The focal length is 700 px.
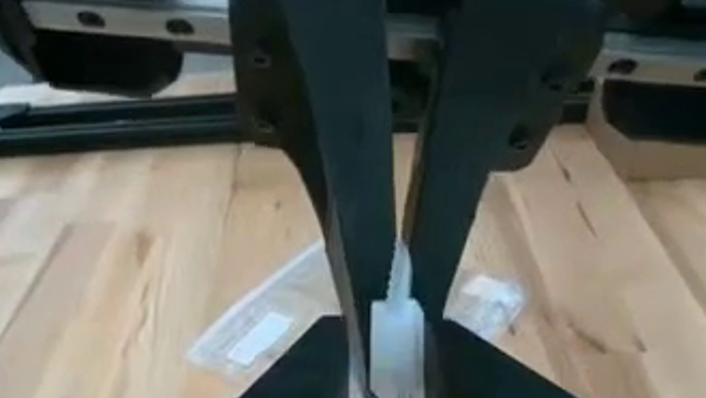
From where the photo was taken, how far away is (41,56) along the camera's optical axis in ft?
0.56

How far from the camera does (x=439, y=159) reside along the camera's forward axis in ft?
0.44

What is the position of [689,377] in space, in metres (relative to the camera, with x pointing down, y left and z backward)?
(0.098, -0.183, -0.378)

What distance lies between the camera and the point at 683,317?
0.42 m

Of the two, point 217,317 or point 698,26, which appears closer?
point 698,26

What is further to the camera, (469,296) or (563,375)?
(469,296)

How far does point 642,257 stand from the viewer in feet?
1.54

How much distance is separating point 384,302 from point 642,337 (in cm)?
33.2

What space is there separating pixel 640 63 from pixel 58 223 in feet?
1.61

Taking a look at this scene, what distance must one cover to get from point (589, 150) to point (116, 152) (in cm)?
42.5

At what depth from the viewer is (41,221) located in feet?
1.81

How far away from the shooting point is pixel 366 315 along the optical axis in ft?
0.40

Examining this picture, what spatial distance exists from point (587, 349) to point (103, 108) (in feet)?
1.69

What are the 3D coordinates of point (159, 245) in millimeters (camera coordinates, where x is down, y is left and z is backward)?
(35, 145, -513)

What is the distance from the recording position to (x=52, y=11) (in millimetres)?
156

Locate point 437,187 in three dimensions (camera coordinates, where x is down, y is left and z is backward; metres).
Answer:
(-0.002, -0.016, -0.132)

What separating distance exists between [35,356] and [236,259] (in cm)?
14.6

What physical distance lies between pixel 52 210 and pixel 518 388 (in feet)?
1.82

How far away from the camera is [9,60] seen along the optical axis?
123.41 inches

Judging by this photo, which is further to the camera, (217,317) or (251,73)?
(217,317)

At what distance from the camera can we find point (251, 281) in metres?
0.47

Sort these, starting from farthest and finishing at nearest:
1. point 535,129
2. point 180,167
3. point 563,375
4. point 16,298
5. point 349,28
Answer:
point 180,167 > point 16,298 > point 563,375 > point 535,129 > point 349,28

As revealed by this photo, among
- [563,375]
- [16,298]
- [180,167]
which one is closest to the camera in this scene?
[563,375]
